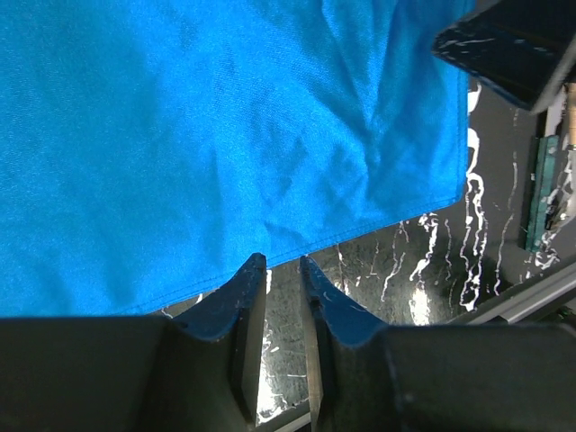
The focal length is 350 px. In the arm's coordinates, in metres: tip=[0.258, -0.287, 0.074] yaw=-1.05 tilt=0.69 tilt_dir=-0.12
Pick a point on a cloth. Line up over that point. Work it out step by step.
Cloth: pixel (183, 137)
Spot straight below the gripper: (238, 220)
Gap right in the picture ≈ -0.027 m
Gap up in the picture ≈ 0.048 m
Picture right, in the arm's axes = (cos(yaw), sin(yaw)) = (cos(-1.05), sin(-1.05)) = (0.498, -0.867)
Picture up, in the arm's axes = (-sin(yaw), cos(yaw)) = (0.867, 0.498)
Move = gap right × picture right + gap up × picture up = -0.027 × (0.498, -0.867) + 0.048 × (0.867, 0.498) = (0.028, 0.047) m
Goal = tip + move = (0.258, -0.287) + (0.028, 0.047) = (0.286, -0.240) m
Length of the move = √(0.028² + 0.047²) = 0.055 m
Lined up before the move (within 0.02 m)? 0.055 ≥ 0.02, so no
